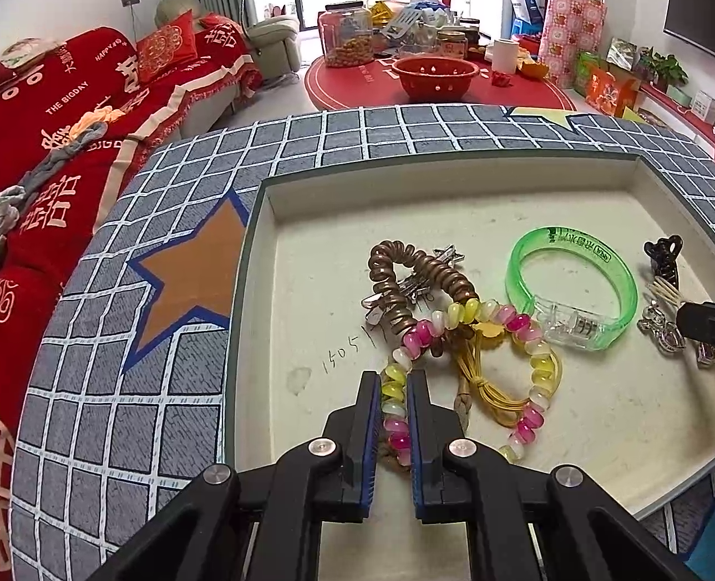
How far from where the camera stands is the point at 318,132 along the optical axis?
31.2 cm

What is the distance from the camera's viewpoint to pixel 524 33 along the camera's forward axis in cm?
197.6

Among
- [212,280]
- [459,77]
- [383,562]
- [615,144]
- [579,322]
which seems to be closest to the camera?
[383,562]

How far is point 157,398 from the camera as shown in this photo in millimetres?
152

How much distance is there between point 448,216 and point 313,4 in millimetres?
4637

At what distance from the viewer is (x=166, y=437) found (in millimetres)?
138

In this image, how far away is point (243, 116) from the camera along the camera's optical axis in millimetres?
1813

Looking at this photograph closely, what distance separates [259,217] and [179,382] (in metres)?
0.099

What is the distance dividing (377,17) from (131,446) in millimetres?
1498

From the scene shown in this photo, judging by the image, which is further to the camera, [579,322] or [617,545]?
[579,322]

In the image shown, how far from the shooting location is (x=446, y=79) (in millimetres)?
536

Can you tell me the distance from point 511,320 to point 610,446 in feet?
0.245

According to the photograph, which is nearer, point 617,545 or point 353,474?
point 617,545

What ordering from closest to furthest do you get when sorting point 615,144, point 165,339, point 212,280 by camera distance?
point 165,339 < point 212,280 < point 615,144

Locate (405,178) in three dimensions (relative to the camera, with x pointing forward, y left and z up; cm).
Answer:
(20.2, -2.8, 6.9)

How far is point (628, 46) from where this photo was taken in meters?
1.321

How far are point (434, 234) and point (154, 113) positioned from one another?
121.8cm

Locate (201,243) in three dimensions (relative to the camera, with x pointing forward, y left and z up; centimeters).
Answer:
(22.3, 11.1, 3.3)

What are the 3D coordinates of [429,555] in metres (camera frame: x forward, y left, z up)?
(0.095, -0.023, -0.097)

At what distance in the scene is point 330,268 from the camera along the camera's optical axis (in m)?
0.188

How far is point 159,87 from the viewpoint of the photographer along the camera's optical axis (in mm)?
1092

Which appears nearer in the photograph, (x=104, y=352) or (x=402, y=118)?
(x=104, y=352)

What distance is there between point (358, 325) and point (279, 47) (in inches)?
92.46
